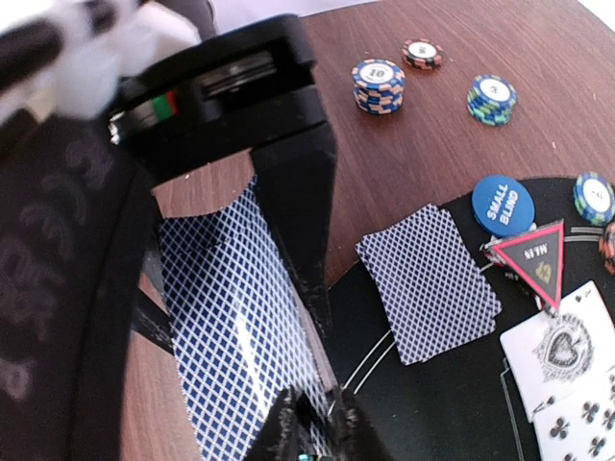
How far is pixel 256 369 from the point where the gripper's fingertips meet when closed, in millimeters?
22

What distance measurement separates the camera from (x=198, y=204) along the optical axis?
25.2 cm

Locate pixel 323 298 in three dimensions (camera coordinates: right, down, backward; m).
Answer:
(0.004, 0.024, -0.109)

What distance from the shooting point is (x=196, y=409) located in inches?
3.52

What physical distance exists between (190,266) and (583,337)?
0.759ft

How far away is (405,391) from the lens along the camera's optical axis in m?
0.167

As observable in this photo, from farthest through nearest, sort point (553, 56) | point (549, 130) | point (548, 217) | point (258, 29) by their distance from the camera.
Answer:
point (553, 56) → point (549, 130) → point (548, 217) → point (258, 29)

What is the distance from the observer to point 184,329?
9.9 centimetres

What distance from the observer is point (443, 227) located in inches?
7.88

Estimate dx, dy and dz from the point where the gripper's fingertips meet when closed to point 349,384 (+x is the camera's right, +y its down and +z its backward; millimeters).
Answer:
(20, 37, -83)

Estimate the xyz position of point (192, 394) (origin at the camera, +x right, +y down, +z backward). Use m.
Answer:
(-0.039, 0.054, -0.092)

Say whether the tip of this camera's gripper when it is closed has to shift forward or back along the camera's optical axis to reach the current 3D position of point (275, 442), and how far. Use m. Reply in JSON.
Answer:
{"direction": "back", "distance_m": 0.030}

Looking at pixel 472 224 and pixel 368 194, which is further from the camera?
pixel 368 194

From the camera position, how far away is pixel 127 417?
0.187 m

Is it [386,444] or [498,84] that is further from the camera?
[498,84]

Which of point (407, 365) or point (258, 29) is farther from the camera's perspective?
point (407, 365)

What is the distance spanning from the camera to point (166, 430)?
18.0 cm

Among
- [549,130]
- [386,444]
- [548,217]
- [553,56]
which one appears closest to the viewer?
[386,444]

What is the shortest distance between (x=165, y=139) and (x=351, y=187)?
0.575 feet

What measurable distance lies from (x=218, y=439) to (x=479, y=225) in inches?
7.68

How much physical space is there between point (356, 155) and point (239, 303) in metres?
0.173

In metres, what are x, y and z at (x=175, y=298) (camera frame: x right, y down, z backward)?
(-0.047, 0.024, -0.103)

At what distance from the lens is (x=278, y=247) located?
0.094 m

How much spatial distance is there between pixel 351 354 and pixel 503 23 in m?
0.400

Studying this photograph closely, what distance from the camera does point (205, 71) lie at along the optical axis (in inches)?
2.57

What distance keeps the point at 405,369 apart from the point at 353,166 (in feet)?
0.481

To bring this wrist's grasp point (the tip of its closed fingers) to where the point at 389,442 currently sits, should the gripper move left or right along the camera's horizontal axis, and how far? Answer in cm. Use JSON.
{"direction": "right", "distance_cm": 4.3}
